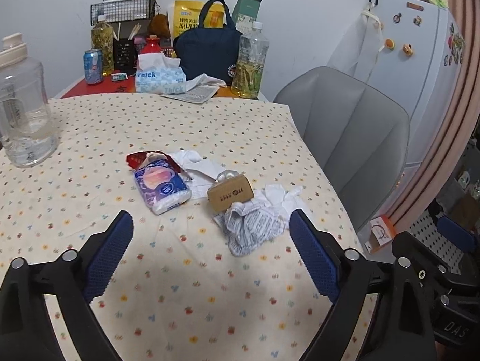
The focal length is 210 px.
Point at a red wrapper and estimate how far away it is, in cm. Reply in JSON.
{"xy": [137, 160], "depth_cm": 28.5}
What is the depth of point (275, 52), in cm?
94.3
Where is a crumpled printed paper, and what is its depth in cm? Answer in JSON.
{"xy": [249, 230], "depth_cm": 21.4}
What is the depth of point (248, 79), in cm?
58.3
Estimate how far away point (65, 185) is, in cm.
26.3
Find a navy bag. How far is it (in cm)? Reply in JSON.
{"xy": [207, 45], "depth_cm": 58.8}
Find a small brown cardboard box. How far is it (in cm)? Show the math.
Pixel: (230, 193)
Edge pixels: (209, 202), (250, 184)
Span in pixels = √((250 − 209)² + (202 − 184)²) = 45 px
True span ≈ 4.8 cm
Distance from the camera = focal length × true span ÷ span in pixels = 210 × 4.8 ÷ 45 = 22.4 cm
